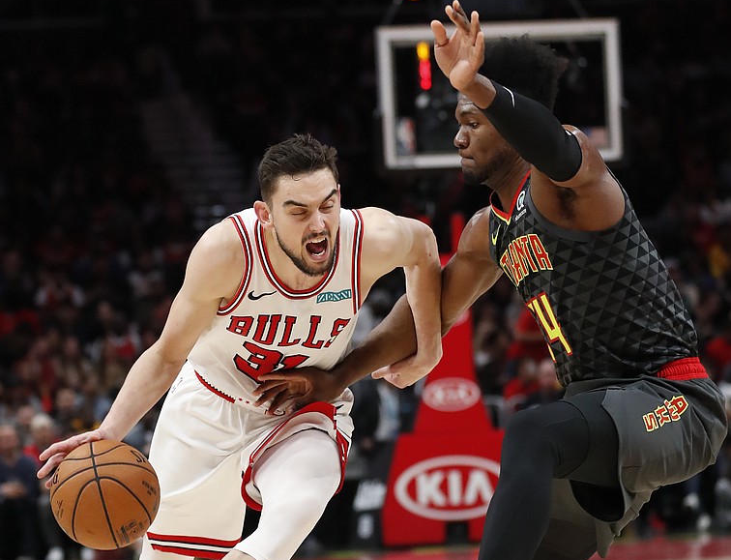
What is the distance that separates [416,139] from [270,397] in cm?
427

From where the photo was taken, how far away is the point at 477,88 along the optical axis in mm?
3433

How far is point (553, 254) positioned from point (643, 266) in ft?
0.95

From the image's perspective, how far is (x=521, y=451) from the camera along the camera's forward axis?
3.34 metres

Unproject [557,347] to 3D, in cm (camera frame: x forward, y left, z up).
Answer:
(387, -63, -22)

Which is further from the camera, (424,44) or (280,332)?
(424,44)

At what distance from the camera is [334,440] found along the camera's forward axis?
448 cm

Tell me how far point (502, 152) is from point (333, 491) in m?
1.36

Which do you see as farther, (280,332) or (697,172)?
(697,172)

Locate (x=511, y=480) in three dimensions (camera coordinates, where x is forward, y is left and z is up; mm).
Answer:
(3302, -412, -563)

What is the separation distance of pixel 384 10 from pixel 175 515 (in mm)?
15086

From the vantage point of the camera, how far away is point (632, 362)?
3.72m

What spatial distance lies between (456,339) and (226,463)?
179 inches

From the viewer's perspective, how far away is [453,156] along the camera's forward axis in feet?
27.3

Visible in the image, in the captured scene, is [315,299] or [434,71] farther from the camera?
[434,71]

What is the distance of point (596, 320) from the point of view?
3721mm

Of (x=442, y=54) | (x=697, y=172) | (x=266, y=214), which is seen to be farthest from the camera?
(x=697, y=172)

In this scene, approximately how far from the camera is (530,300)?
3.96 m

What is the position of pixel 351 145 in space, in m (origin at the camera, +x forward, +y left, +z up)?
(16.15, 0.19, 1.85)

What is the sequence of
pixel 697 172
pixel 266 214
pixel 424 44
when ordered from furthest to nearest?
pixel 697 172, pixel 424 44, pixel 266 214

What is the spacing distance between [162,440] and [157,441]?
43 millimetres

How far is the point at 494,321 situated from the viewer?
1167cm

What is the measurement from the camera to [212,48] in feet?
56.8
